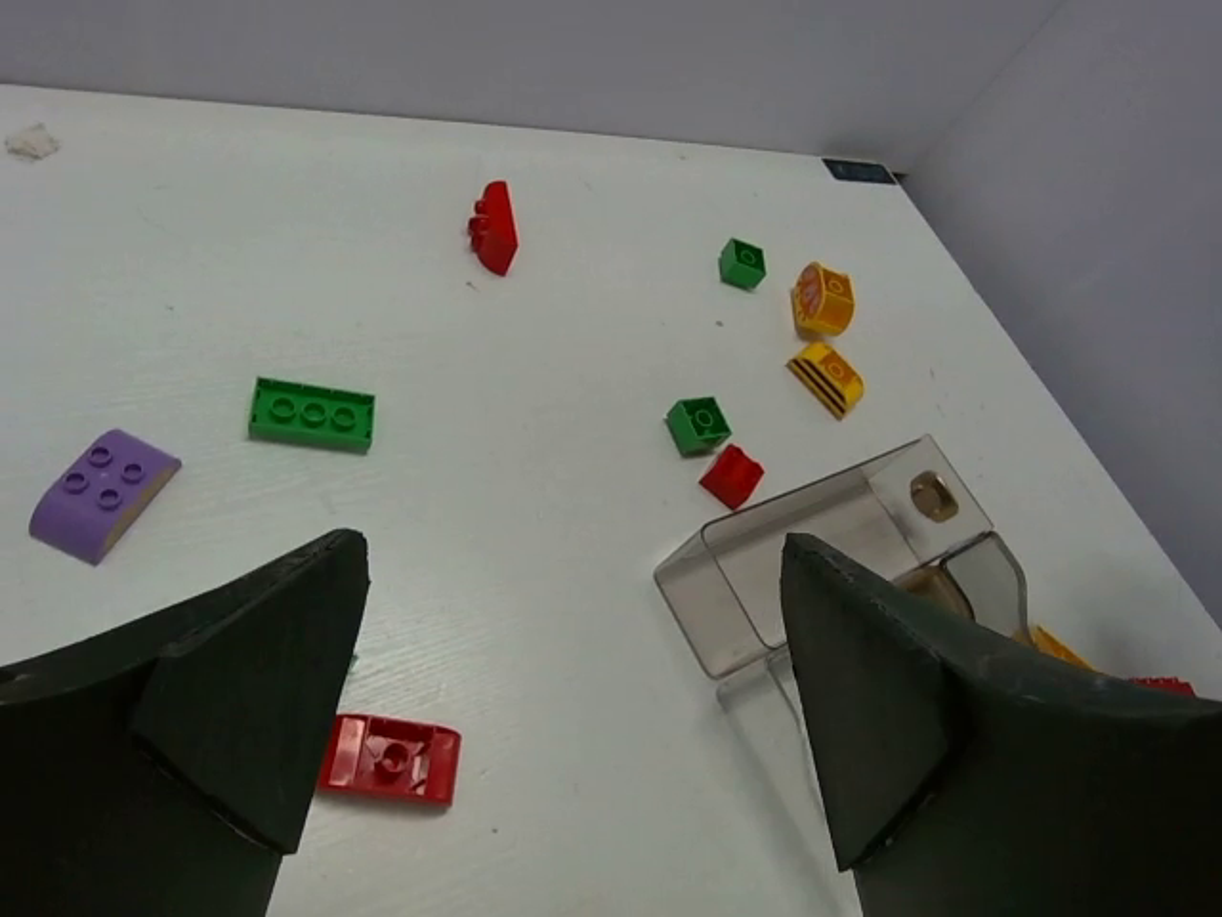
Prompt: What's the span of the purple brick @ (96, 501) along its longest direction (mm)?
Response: 60

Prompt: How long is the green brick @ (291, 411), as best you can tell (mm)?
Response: 63

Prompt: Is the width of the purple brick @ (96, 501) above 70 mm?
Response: no

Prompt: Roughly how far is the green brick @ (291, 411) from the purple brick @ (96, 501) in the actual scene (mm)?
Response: 105

